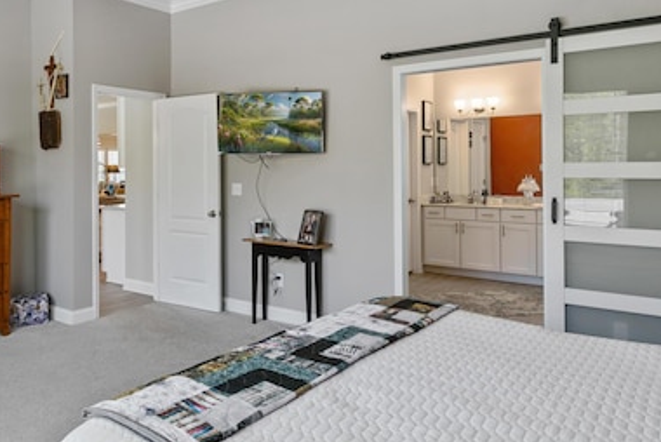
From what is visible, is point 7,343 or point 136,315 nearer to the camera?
point 7,343

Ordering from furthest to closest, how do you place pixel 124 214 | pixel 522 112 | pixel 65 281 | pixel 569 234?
pixel 522 112 > pixel 124 214 > pixel 65 281 > pixel 569 234

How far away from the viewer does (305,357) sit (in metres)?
2.08

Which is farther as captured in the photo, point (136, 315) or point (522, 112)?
point (522, 112)

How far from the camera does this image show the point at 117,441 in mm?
1439

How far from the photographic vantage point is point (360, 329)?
2.46 metres

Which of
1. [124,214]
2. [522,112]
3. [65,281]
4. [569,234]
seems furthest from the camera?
[522,112]

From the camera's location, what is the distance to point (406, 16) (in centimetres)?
414

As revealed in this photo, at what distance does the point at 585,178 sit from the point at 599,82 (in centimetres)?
58

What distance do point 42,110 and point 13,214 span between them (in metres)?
0.97

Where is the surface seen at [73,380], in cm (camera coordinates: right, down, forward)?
(-162, 100, 342)

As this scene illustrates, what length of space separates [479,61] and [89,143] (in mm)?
3179

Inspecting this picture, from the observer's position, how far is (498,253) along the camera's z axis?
664 cm

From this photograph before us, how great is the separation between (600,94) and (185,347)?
323 centimetres

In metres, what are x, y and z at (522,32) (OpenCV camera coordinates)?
(1.22, -1.23, 3.76)

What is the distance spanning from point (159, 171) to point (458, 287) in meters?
3.44

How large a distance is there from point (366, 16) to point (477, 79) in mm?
3245

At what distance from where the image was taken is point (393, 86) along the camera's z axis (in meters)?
4.23

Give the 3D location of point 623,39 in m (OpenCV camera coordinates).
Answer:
(1.68, -1.07, 3.48)

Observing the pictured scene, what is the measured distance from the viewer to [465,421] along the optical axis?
1684 millimetres

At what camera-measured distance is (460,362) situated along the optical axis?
2166 mm

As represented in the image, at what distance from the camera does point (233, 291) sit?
5.14 metres

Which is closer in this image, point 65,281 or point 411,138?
point 65,281
